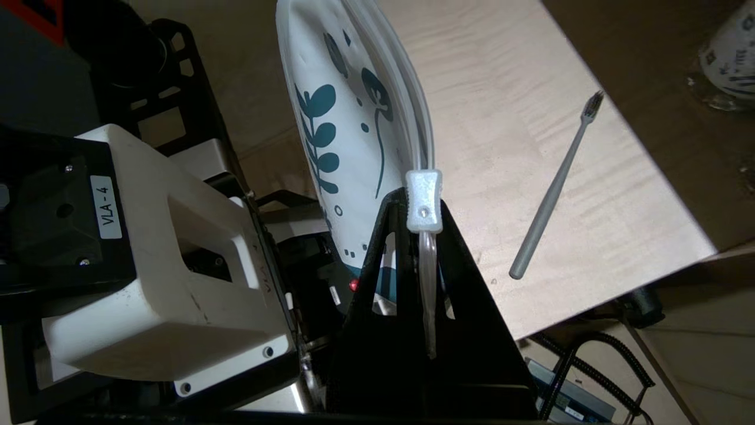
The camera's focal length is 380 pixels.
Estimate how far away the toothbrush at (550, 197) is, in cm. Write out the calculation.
Actual size ≈ 17.8 cm
Edge pixels: (513, 279), (599, 91)
Apparent size = √((599 - 513)² + (279 - 91)²) = 207 px
Depth = focal length · actual size / apparent size = 380 · 17.8 / 207 = 32.7 cm
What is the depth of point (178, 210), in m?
0.300
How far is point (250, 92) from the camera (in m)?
1.339
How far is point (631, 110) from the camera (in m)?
0.329
